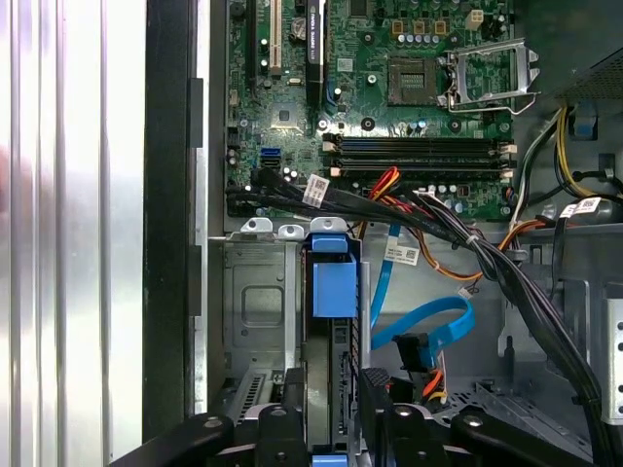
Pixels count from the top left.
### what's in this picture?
it's a look down into an open desktop computer, with a circuit board at the top, bundles of cables across the middle, and black gripper fingers at the bottom next to a metal bay with blue plastic parts.

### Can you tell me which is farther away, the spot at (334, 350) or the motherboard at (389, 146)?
The motherboard sits farther back.

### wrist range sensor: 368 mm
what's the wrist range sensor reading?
368 mm

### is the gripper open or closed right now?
open, slightly apart

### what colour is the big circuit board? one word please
green

